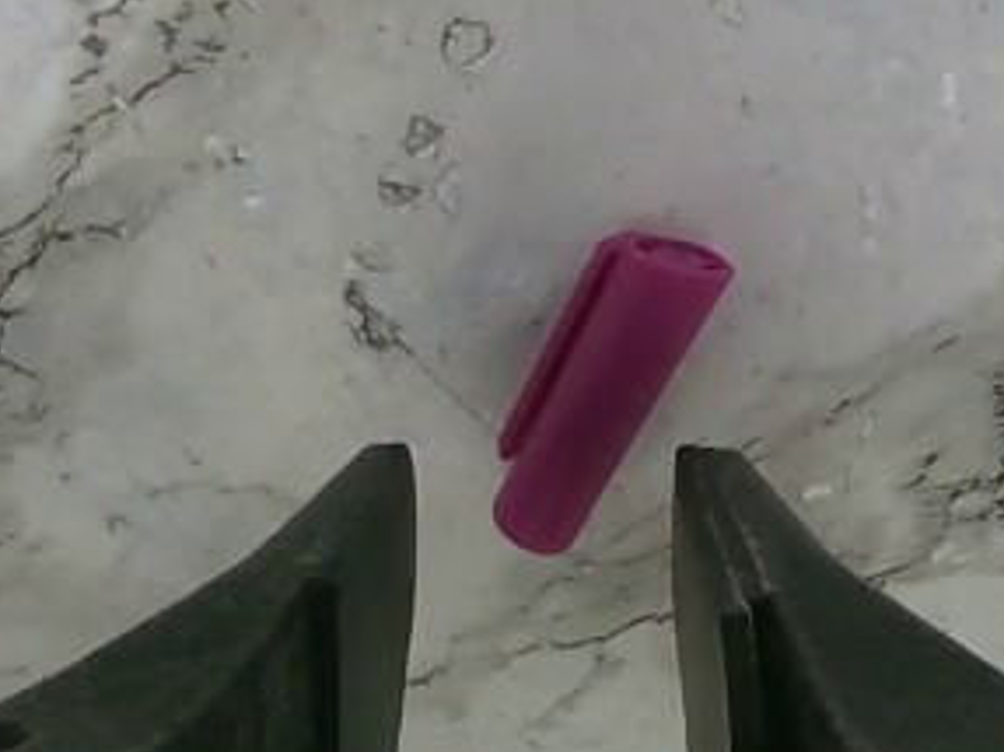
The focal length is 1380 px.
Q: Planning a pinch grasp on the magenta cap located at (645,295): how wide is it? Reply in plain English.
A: Width-wise, the magenta cap located at (645,295) comes in at 14 millimeters.
